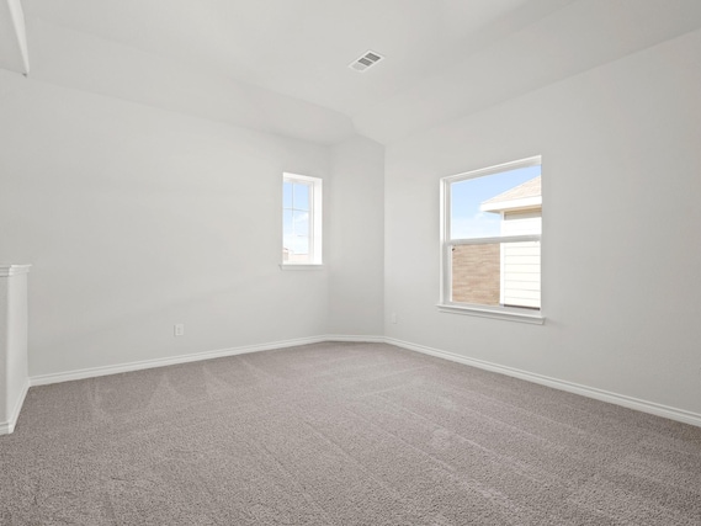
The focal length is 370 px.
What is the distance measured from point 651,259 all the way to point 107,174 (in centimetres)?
454

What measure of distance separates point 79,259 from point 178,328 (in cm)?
108

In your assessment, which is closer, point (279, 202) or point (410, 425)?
point (410, 425)

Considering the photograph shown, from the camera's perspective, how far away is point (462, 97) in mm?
3643

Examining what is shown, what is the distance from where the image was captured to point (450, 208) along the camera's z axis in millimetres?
4135

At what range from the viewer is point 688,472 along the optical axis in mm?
1796

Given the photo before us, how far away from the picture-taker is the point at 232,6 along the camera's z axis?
271 cm

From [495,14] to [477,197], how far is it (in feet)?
5.39

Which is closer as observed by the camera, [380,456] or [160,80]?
[380,456]

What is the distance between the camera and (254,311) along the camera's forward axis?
4.46 m

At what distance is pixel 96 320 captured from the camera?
11.5 ft

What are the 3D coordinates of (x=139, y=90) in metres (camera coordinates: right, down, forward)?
(-1.98, -1.62, 3.60)

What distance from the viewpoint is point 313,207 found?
5.14m

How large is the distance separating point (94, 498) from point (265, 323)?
9.50 ft

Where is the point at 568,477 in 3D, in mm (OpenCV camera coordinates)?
(1060, 1040, 1773)

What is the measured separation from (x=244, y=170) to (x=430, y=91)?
2239mm

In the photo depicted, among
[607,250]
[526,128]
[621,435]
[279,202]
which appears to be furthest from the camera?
[279,202]

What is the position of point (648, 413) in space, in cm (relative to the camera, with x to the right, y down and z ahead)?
(208, 105, 253)

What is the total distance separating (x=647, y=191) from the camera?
8.40ft

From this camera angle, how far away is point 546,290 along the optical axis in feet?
10.3

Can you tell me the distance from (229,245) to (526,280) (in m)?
3.14

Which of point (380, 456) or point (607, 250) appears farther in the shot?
point (607, 250)

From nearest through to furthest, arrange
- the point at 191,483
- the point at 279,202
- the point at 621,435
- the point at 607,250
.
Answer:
the point at 191,483
the point at 621,435
the point at 607,250
the point at 279,202
